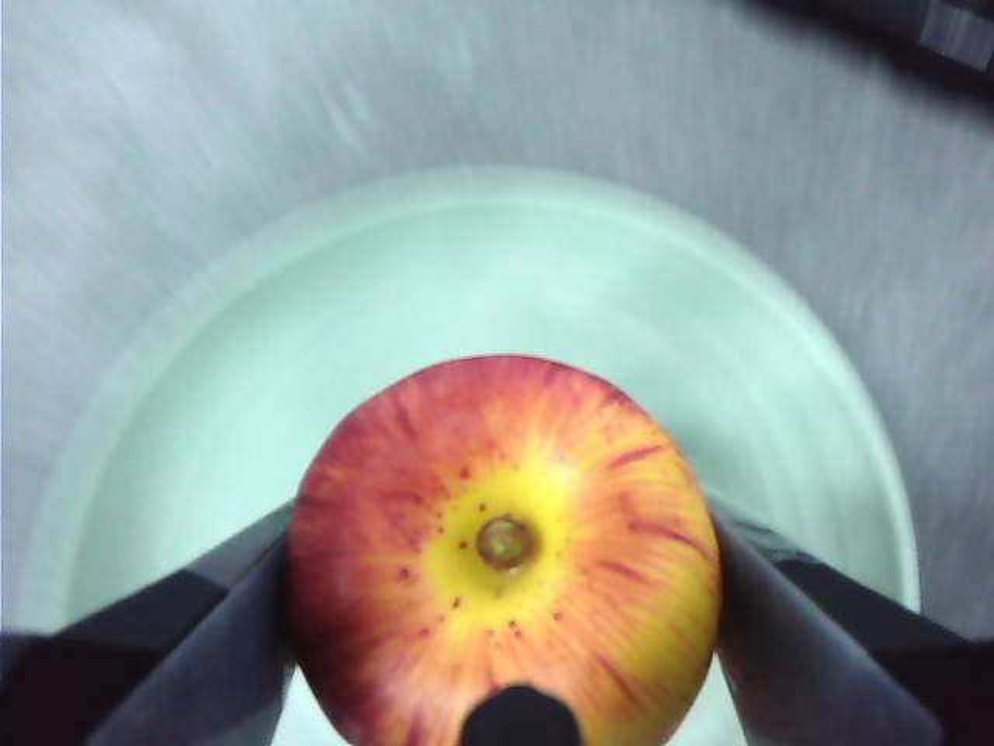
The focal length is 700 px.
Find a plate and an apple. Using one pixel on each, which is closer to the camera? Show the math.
Plate: pixel (398, 275), depth ≈ 22.4 cm
Apple: pixel (502, 527), depth ≈ 9.8 cm
Depths: 9.8 < 22.4
Answer: apple
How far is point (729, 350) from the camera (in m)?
0.189
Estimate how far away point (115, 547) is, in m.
0.199
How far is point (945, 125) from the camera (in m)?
0.223
